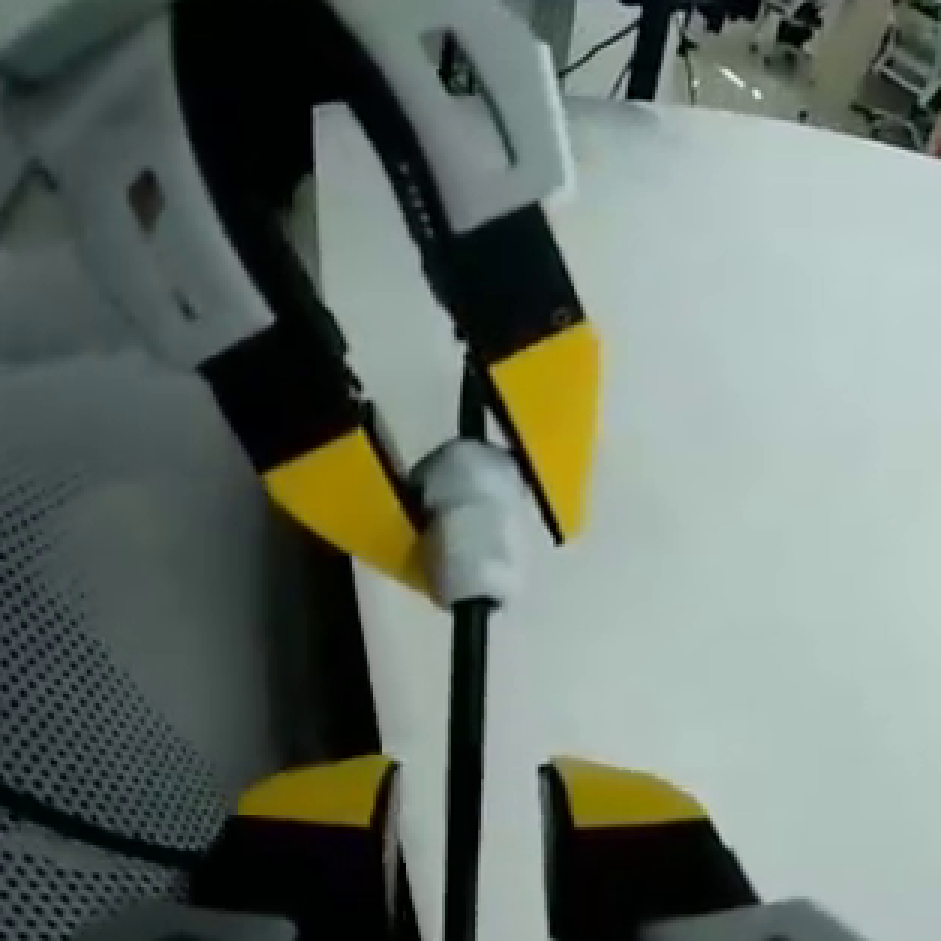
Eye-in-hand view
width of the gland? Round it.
2 centimetres.
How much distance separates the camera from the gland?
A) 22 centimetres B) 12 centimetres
B
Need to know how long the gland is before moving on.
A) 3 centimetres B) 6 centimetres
A
